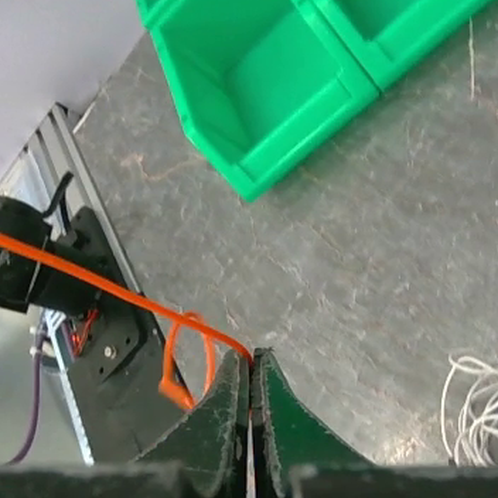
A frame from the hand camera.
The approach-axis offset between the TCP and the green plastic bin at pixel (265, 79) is 361 mm.
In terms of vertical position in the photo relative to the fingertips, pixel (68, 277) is further up.
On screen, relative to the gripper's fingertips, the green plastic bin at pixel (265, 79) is higher.
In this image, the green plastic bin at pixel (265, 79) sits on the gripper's right.
